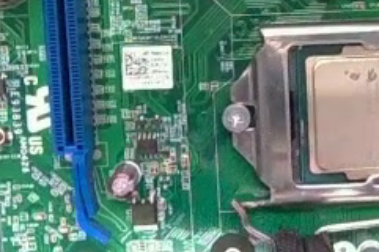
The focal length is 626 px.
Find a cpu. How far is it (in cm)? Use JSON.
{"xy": [370, 115], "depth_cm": 15.9}
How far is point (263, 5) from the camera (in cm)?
16.2
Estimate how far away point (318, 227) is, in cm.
16.6
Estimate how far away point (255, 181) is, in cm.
16.5
